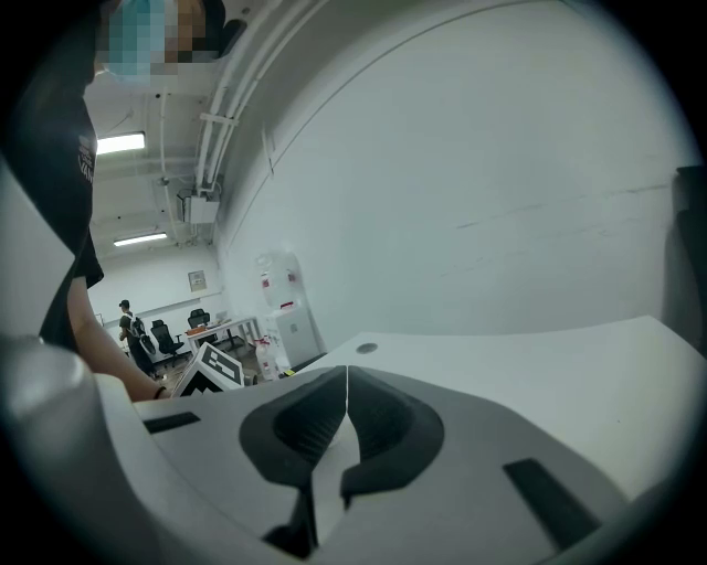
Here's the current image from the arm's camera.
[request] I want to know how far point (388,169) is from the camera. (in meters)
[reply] The camera is 0.672 m from point (388,169).
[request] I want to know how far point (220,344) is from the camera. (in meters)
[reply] The camera is 3.230 m from point (220,344).
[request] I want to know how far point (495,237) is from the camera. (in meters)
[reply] The camera is 0.465 m from point (495,237).
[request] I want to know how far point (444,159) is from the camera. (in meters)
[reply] The camera is 0.513 m from point (444,159).
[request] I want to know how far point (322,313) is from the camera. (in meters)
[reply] The camera is 1.184 m from point (322,313).
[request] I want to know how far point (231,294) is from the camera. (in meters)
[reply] The camera is 3.313 m from point (231,294).
